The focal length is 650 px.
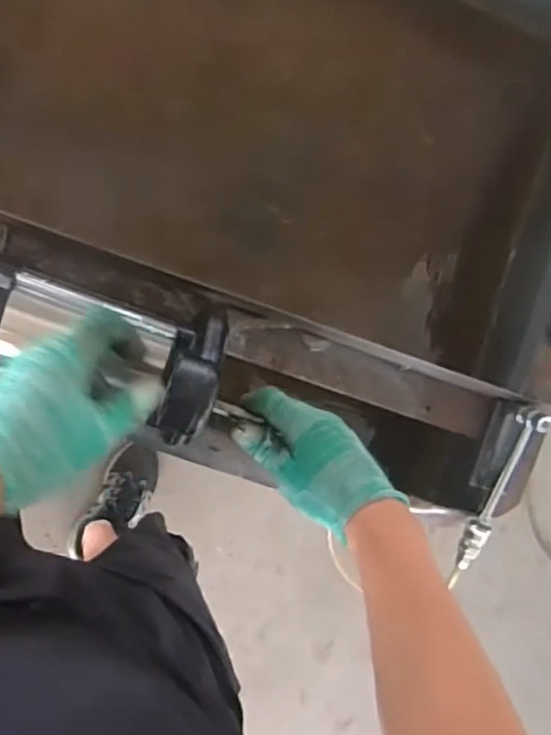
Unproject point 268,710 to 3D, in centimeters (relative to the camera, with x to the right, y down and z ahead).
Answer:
(-2.3, 79.9, 142.7)

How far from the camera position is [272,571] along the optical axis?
56.68 inches

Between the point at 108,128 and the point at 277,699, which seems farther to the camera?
the point at 277,699

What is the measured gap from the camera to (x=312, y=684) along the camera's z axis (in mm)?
1397

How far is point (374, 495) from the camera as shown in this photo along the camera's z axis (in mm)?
504

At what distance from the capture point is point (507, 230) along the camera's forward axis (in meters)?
0.838

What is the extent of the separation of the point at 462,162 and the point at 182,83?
332mm

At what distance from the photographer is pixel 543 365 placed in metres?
0.702

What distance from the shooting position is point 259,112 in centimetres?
80.2

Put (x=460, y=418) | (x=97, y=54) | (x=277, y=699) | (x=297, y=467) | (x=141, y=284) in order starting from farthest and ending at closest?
1. (x=277, y=699)
2. (x=97, y=54)
3. (x=460, y=418)
4. (x=141, y=284)
5. (x=297, y=467)

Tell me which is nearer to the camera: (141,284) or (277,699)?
(141,284)

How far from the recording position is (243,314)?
613 mm

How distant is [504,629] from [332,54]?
1.347m

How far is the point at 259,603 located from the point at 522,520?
628 mm

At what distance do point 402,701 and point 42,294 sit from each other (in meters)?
0.395

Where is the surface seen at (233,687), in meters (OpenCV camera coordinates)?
(-0.041, 0.294, 0.560)

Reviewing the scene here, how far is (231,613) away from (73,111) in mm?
1132

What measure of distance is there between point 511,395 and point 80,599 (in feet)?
1.510

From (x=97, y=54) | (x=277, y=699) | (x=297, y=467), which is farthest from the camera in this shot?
(x=277, y=699)

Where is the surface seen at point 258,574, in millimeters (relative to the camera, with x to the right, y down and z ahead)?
(-49, 484, 1450)

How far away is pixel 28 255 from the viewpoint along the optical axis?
0.559 metres

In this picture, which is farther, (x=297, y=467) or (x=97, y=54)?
(x=97, y=54)

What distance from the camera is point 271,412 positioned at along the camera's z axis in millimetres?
530
